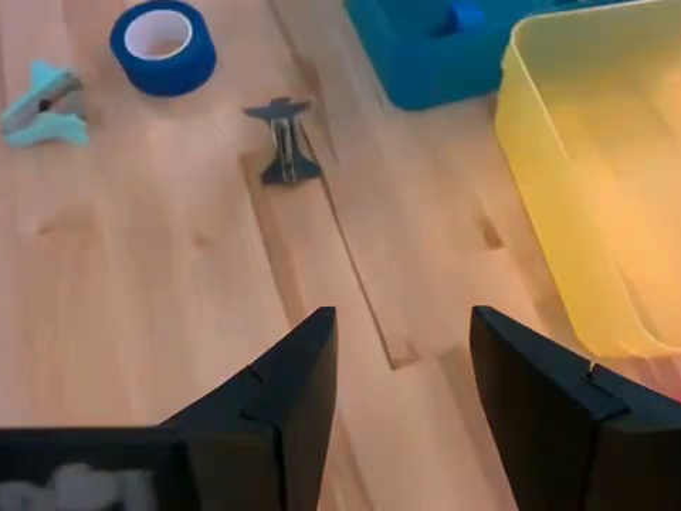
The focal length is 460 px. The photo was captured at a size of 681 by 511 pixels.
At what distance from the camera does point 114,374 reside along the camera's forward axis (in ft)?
0.807

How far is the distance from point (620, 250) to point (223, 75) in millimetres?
276

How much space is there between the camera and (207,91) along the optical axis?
31.3 cm

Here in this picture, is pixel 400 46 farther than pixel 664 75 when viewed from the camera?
No

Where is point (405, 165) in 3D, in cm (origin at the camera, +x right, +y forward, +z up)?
(4.0, 28.7, 5.6)

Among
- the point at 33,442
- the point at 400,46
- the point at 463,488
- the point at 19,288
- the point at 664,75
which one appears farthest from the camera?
the point at 664,75

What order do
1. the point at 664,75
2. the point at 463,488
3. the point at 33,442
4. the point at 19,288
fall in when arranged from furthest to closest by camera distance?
1. the point at 664,75
2. the point at 19,288
3. the point at 463,488
4. the point at 33,442

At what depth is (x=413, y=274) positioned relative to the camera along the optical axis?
0.260m

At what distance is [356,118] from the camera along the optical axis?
30.1 centimetres

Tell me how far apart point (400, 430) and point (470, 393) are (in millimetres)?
40

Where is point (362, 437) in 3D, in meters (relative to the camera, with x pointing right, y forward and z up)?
(0.011, 0.229, -0.090)

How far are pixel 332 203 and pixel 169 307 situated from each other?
108mm

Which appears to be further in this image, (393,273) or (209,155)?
(209,155)

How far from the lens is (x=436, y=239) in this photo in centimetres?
26.7

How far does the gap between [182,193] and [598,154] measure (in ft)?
0.854

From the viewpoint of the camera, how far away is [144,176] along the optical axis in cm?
29.0

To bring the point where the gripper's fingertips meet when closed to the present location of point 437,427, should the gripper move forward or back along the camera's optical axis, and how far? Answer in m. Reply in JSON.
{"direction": "forward", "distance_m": 0.121}

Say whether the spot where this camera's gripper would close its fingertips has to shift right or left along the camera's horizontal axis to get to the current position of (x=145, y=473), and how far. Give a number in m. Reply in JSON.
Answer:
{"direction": "left", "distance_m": 0.033}

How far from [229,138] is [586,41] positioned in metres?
0.223

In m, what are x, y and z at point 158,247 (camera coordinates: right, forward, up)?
(-0.104, 0.272, 0.005)

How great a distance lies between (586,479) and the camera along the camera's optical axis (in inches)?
2.56

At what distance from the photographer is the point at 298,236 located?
27.2 cm

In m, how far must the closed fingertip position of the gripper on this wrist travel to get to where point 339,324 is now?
0.145

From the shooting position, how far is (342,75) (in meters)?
0.315

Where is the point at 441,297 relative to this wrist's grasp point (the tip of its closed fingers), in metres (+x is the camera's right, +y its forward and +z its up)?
(0.039, 0.146, -0.005)

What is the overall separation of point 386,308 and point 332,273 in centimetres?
3.6

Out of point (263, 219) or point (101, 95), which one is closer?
point (263, 219)
